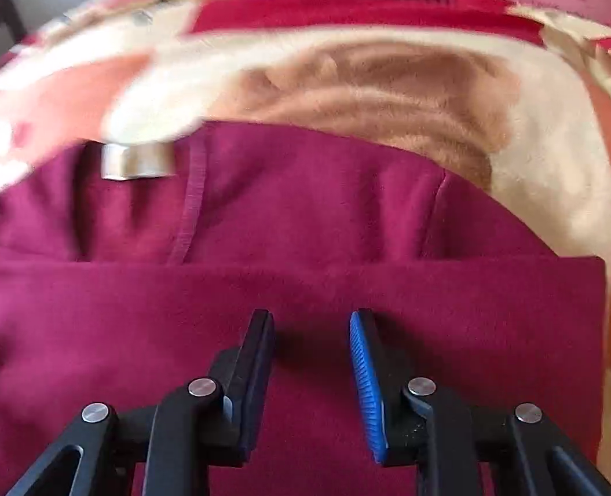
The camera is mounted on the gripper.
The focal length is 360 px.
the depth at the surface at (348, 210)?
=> 0.141 metres.
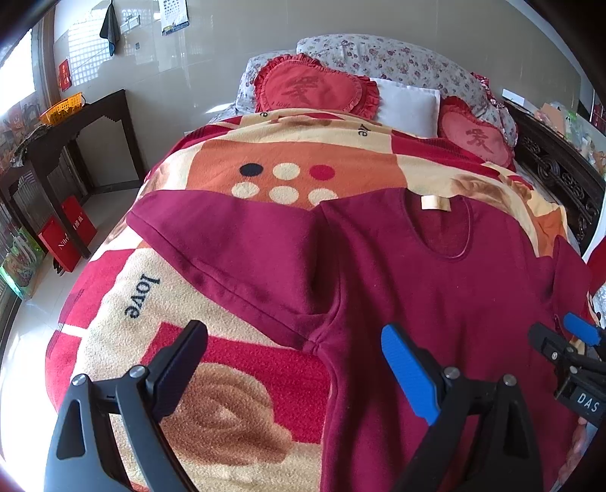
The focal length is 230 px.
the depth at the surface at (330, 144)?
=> 0.352 metres.
